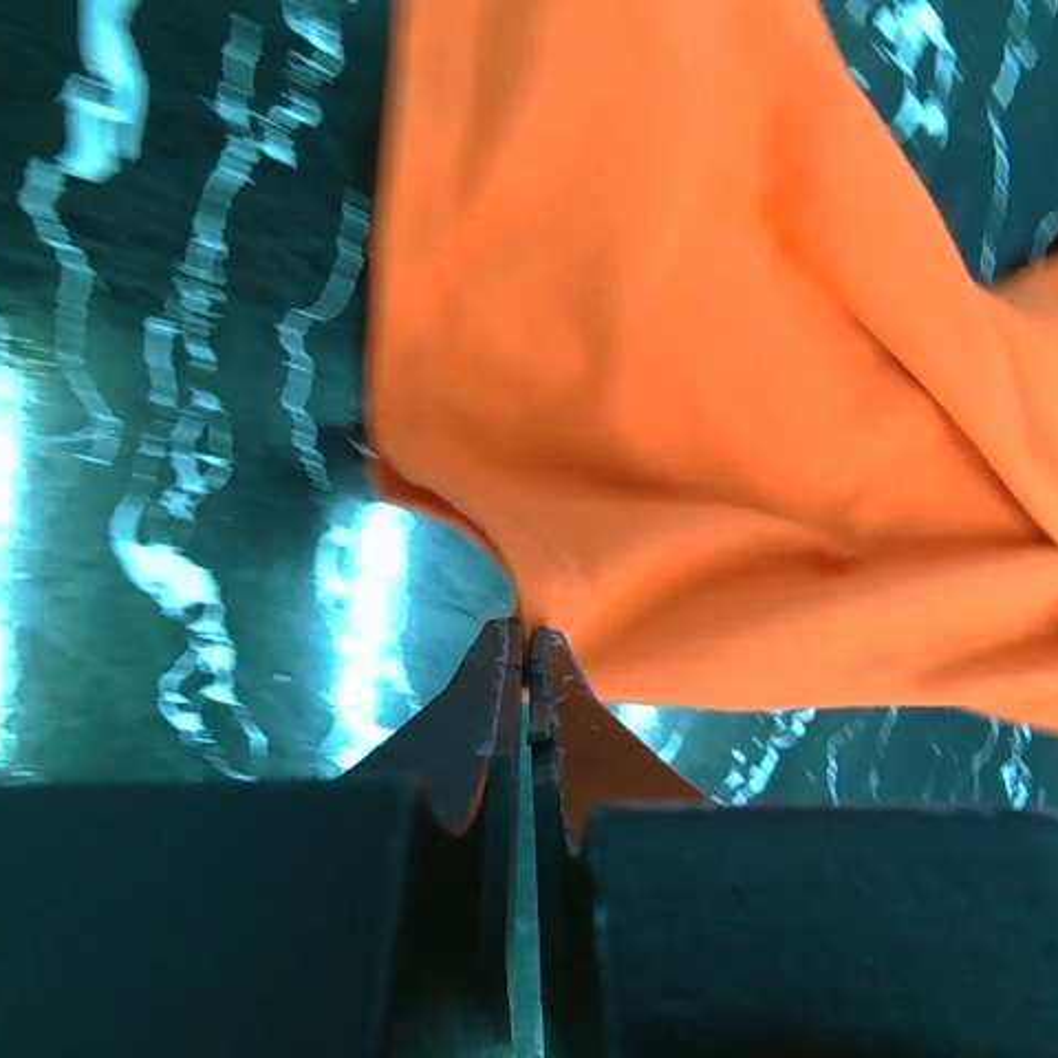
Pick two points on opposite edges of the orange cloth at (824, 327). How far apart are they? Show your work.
True size ~ 19.9 cm
Edge pixels: (793, 706), (846, 69)
Apparent size = sqrt((846 - 793)**2 + (706 - 69)**2) = 639 px
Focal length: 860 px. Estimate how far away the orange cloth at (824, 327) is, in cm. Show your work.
Distance = focal length * true size / apparent size = 860 * 19.9 / 639 = 26.8 cm
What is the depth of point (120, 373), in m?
0.224
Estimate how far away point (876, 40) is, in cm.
28.1
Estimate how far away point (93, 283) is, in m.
0.218
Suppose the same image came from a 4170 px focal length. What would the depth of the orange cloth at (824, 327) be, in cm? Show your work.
Distance = focal length * true size / apparent size = 4170 * 19.9 / 639 = 129.9 cm
